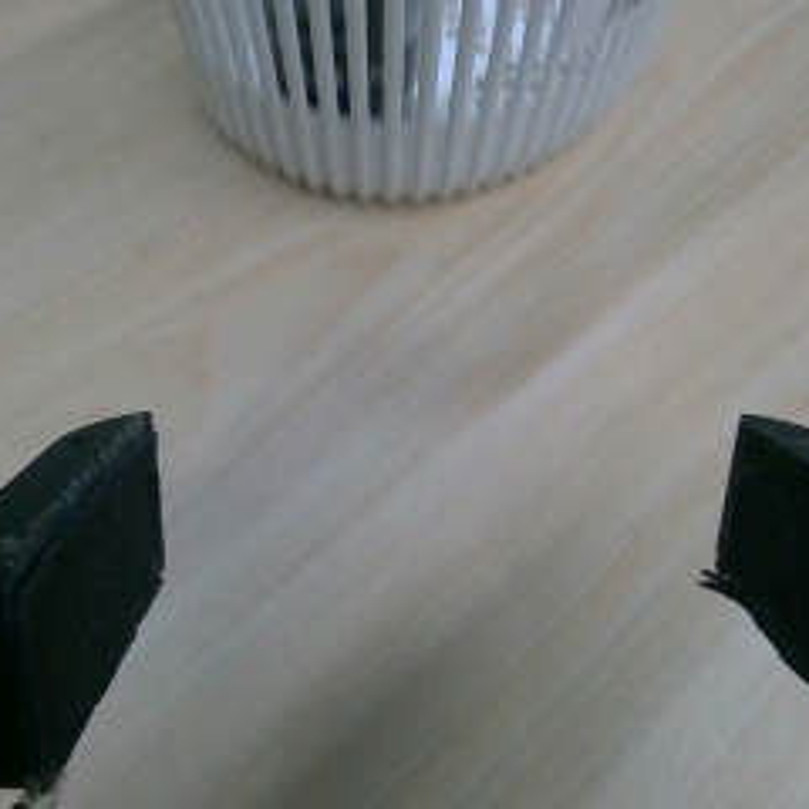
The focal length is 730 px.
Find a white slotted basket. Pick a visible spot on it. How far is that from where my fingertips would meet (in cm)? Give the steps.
Where the fingertips would meet: pixel (440, 453), depth ≈ 11.4 cm
White slotted basket: pixel (406, 99), depth ≈ 16.9 cm
Forward = object depth − fingertip depth = 16.9 − 11.4 = 5.5 cm
Right of the fingertips ≈ -0.3 cm
Down from the fingertips ≈ -7.8 cm
Total distance = √(forward² + right² + down²) = √(5.5² + (-0.3)² + (-7.8)²) = 9.5 cm
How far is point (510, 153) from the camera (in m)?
0.193
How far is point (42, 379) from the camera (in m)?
0.180
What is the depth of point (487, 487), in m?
0.167
